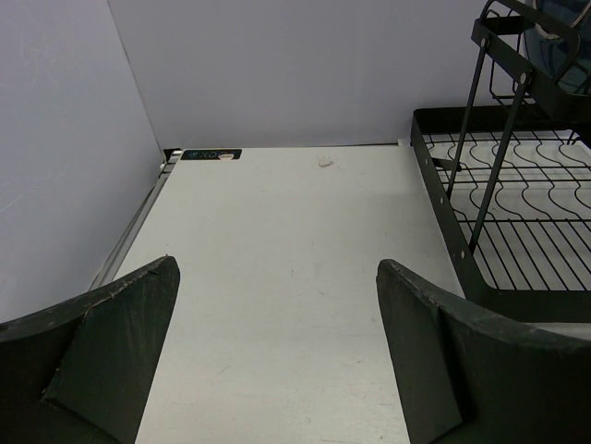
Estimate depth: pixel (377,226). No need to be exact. around 50 centimetres
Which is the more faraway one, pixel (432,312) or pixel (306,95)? pixel (306,95)
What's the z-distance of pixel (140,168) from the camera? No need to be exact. around 64 centimetres
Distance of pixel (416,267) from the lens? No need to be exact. around 44 centimetres
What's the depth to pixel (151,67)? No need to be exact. around 60 centimetres
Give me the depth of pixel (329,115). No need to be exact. around 65 centimetres
